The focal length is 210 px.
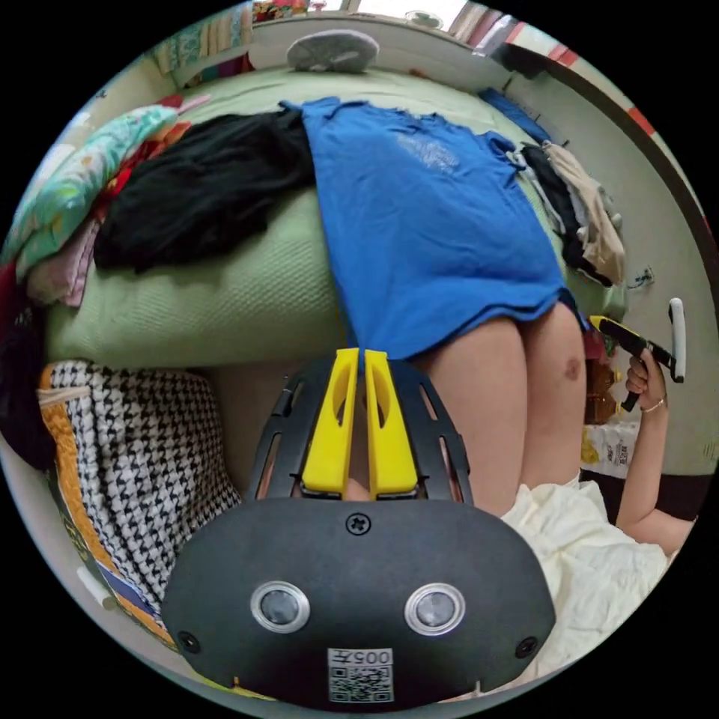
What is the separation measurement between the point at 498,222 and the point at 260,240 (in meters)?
0.430

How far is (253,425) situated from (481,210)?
891mm

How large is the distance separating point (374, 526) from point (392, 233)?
32.4 cm

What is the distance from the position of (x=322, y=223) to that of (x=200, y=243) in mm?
171

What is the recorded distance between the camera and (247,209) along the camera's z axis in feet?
0.680

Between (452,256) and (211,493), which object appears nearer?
(452,256)

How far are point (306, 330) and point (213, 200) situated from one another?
0.757 feet

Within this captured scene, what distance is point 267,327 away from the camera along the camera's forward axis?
270 mm

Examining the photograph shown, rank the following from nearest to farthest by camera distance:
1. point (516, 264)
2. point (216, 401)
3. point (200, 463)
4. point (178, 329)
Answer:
point (178, 329) → point (516, 264) → point (200, 463) → point (216, 401)

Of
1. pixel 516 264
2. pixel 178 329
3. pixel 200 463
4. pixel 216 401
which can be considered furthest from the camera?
pixel 216 401

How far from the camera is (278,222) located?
248 millimetres

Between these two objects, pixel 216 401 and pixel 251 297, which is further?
pixel 216 401

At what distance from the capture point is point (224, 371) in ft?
2.173

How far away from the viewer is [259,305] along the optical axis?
0.829 feet

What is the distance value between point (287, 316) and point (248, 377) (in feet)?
1.713

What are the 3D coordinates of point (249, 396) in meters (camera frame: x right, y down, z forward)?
(-0.405, 0.120, 0.675)

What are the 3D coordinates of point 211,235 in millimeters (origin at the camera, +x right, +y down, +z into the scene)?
(-190, -158, 191)

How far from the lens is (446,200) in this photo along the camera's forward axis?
0.291 meters

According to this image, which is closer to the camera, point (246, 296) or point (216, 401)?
point (246, 296)

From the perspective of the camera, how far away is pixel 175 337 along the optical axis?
0.754 feet

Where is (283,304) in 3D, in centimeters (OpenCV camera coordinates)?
(-10.7, -7.8, 26.2)

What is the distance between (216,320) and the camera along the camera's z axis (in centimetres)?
24.2

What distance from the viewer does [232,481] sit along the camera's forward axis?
63.3 cm
